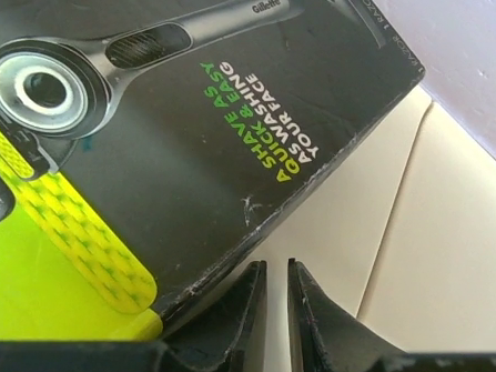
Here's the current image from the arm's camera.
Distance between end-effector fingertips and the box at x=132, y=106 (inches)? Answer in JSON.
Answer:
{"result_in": 3}
